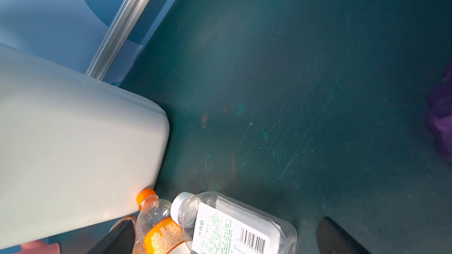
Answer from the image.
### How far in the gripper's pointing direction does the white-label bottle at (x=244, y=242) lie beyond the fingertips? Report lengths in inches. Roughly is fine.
approximately 2in

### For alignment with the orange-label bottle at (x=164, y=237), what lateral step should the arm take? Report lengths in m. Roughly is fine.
left 0.07m

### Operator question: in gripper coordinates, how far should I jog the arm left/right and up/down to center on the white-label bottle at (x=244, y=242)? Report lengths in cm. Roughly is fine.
right 3cm; down 10cm

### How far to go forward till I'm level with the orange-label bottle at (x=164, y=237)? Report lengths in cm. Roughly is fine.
approximately 9cm

